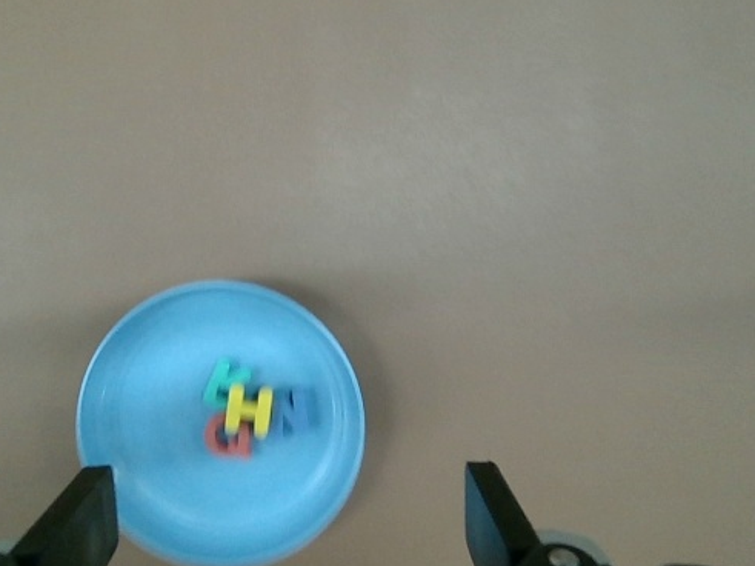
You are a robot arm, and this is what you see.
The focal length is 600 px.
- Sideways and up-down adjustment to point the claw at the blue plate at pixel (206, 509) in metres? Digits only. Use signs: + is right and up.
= (-0.076, -0.153)
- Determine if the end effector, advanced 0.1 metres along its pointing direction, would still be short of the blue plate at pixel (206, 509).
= Yep.
